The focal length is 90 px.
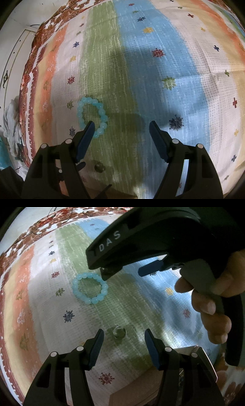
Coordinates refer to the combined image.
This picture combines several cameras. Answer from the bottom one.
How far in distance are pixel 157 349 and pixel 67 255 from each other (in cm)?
27.7

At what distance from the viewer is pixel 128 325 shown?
0.148 metres

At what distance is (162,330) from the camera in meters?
0.151

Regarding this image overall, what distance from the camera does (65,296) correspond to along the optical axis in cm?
15.0

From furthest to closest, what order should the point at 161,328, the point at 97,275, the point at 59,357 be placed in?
the point at 97,275 > the point at 161,328 > the point at 59,357

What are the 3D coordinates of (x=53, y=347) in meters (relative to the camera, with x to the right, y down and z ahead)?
(-0.117, 0.066, 0.114)

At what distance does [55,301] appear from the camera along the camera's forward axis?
14.4 centimetres

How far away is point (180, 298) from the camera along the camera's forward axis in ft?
0.584

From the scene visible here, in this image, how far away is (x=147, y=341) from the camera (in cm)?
10.7

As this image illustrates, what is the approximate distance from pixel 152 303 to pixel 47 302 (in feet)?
0.672

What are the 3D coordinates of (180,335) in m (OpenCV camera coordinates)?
(0.108, 0.051, 0.150)

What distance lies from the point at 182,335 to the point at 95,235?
36.6cm

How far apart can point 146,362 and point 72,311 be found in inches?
5.82

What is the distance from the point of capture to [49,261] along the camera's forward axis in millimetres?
176

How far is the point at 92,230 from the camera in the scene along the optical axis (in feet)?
0.811

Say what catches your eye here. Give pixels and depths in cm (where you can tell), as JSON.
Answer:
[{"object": "small shiny ring", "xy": [119, 333]}, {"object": "striped patterned cloth", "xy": [122, 302], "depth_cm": 16.0}, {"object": "light blue bead bracelet", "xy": [95, 300]}]

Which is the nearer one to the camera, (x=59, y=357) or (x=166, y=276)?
(x=59, y=357)

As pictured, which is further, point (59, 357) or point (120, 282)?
point (120, 282)
